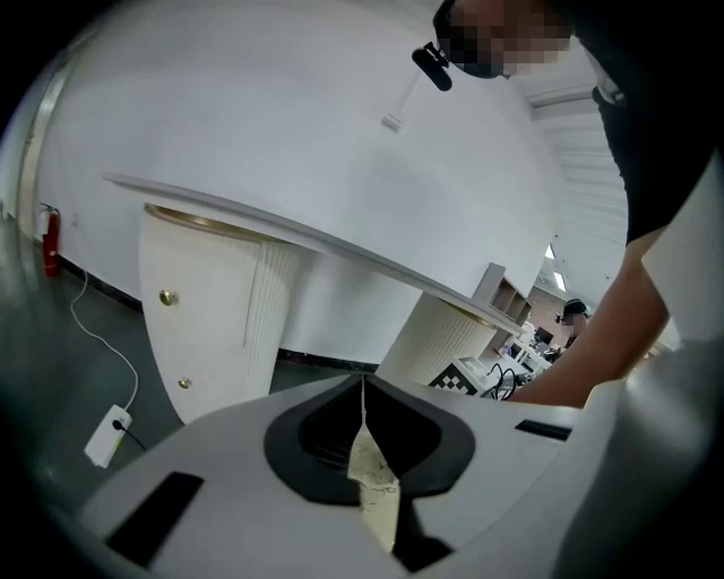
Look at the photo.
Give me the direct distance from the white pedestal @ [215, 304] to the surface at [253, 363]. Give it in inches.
Estimated: 8.0 in.
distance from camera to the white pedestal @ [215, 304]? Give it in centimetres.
It's roughly 23.7 cm from the lens.
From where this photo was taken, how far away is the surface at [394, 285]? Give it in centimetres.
About 90.2 cm from the camera.
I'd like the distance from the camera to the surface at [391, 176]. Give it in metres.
It's 0.674 m away.
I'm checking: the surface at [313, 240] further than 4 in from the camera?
yes
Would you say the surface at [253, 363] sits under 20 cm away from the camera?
no
